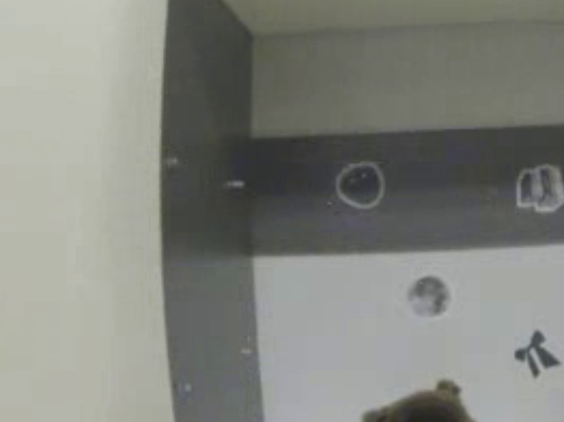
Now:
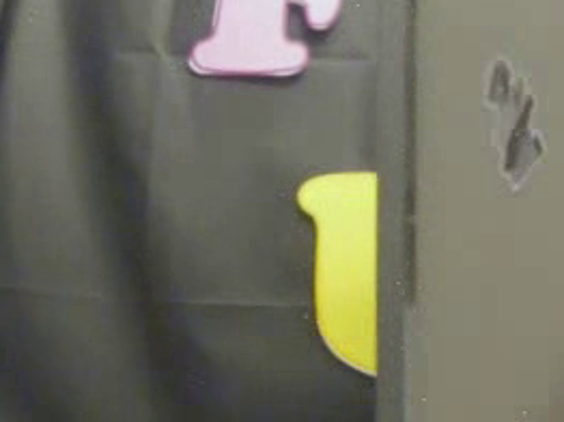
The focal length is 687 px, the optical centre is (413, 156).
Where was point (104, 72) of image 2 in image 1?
out of view
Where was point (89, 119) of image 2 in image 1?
out of view
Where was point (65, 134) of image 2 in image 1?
out of view
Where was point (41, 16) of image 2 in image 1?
out of view
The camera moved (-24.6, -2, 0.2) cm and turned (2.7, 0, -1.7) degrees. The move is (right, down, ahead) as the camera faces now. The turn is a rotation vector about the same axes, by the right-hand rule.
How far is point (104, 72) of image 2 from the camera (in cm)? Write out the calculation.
Same point in image 1: out of view, so can't triangulate
Estimated depth ~ 92.3 cm
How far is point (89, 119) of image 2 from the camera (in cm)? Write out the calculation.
Same point in image 1: out of view, so can't triangulate
Estimated depth ~ 90.7 cm
